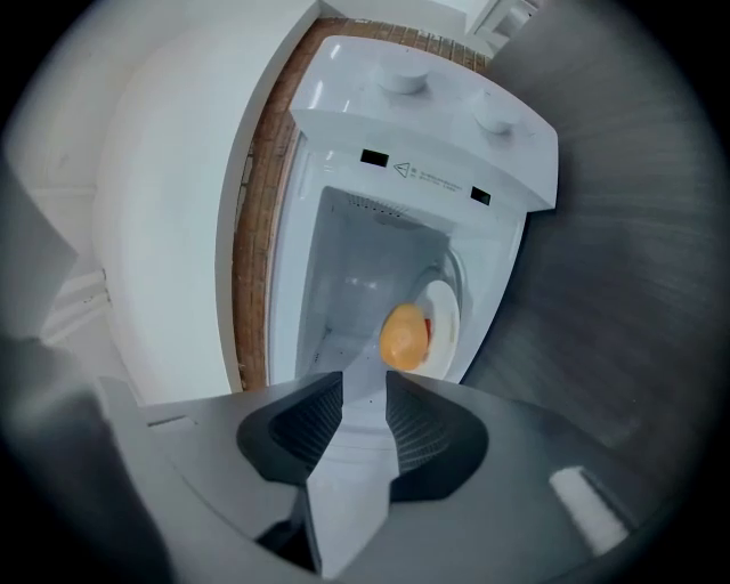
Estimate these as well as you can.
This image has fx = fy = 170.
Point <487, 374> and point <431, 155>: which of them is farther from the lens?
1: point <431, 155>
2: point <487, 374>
2
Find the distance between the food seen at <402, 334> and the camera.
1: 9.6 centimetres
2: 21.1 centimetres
2
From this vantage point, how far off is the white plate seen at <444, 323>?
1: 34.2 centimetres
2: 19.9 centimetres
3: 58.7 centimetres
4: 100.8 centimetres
2
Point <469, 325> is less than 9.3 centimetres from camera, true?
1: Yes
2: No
2
